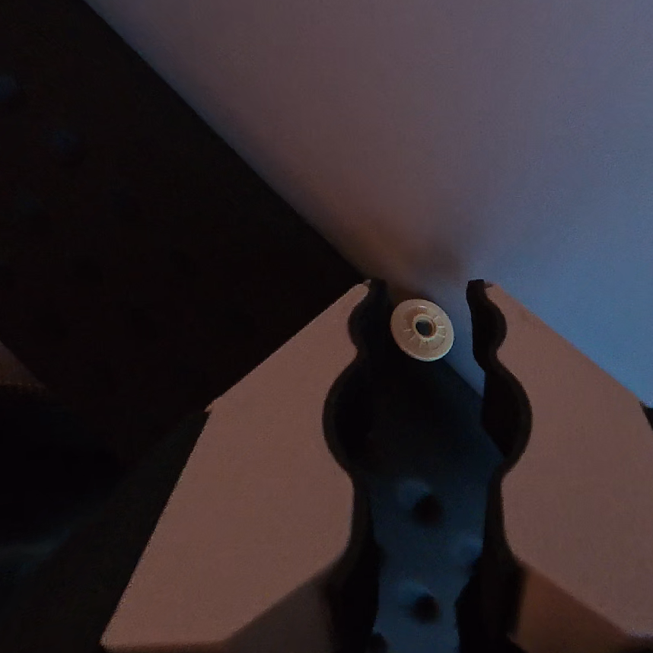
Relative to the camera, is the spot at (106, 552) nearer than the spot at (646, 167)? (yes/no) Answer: yes
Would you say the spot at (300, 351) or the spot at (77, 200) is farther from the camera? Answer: spot at (77, 200)
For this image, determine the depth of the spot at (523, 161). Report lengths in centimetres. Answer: 14.4
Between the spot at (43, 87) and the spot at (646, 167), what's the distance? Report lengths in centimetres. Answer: 15.2
